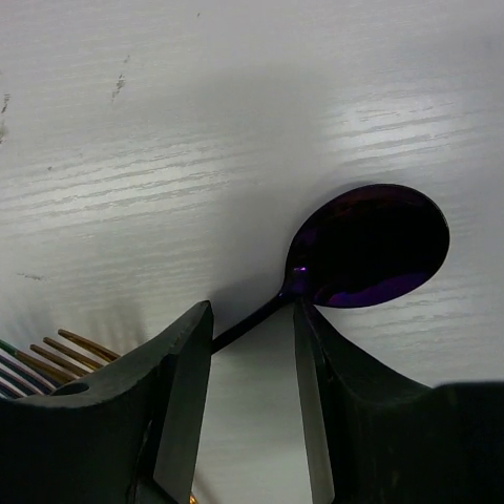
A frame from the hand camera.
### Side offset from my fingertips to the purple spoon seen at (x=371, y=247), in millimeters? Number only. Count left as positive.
-40

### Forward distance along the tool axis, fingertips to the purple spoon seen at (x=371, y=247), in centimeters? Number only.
1.0

